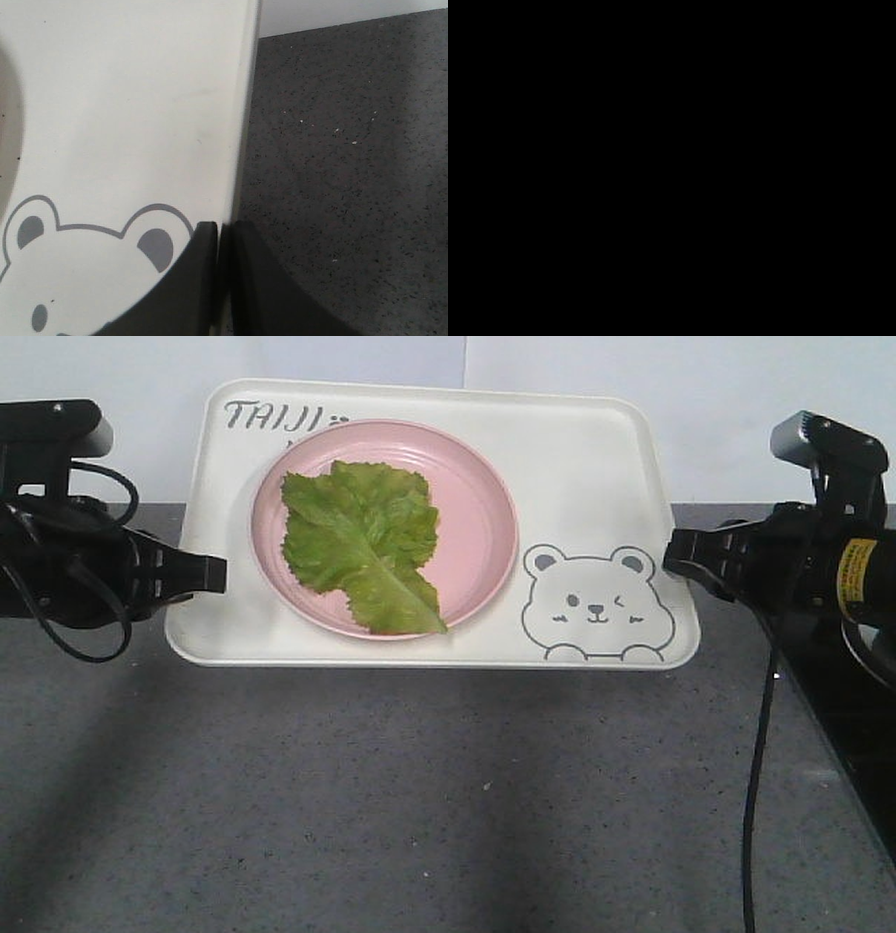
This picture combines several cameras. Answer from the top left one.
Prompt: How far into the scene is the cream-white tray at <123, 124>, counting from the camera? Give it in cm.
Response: Looking through the camera, the cream-white tray at <123, 124> is about 16.9 cm away.

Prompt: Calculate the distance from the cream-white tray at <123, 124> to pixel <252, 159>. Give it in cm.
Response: The distance separating the cream-white tray at <123, 124> and pixel <252, 159> is roughly 17.9 cm.

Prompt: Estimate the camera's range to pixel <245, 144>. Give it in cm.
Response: In this image, the depth of pixel <245, 144> is roughly 14.6 cm.

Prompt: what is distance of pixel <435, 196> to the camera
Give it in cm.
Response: The depth at pixel <435, 196> is 25.2 cm.

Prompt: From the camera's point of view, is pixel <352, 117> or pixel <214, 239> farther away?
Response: Of pixel <214, 239> and pixel <352, 117>, the camera is farther from pixel <352, 117>.

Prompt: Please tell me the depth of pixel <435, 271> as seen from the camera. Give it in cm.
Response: The camera is separated from pixel <435, 271> by 22.6 cm.

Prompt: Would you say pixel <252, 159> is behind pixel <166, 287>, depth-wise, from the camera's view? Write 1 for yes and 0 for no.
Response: 1

